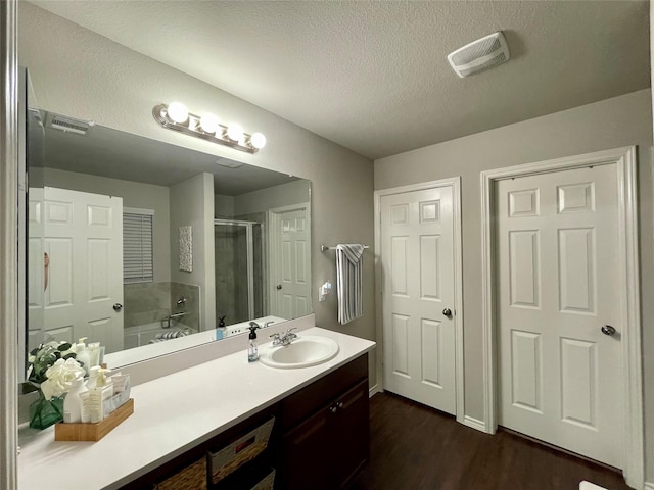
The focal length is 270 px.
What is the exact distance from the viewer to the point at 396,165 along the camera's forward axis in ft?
8.30

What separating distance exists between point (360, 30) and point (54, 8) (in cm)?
118

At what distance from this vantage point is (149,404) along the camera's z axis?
1025 millimetres

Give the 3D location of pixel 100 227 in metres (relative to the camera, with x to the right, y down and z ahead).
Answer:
(-0.99, -0.08, 1.16)

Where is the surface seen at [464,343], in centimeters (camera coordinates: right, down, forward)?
(111, 79, 214)

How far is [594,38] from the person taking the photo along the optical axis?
3.81 feet

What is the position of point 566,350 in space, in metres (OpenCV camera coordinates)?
(1.64, 0.73, 1.82)

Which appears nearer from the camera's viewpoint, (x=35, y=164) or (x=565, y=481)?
(x=35, y=164)

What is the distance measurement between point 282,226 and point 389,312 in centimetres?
140

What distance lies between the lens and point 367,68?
1349mm

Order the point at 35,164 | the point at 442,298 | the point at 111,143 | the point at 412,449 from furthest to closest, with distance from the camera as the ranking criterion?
the point at 442,298, the point at 412,449, the point at 111,143, the point at 35,164

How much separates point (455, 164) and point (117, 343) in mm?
2488

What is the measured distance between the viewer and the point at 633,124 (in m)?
1.56

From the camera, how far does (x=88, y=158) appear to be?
1.13 metres

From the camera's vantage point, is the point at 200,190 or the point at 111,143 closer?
the point at 111,143

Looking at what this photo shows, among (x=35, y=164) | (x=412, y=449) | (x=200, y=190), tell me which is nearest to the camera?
(x=35, y=164)

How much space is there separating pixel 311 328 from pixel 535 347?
1.64 m

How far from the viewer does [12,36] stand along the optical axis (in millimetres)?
475

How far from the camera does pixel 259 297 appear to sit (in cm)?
176

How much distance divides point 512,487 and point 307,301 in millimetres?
1665

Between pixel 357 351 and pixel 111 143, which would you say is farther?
pixel 357 351

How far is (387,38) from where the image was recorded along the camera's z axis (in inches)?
45.7

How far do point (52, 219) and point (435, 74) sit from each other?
186 centimetres
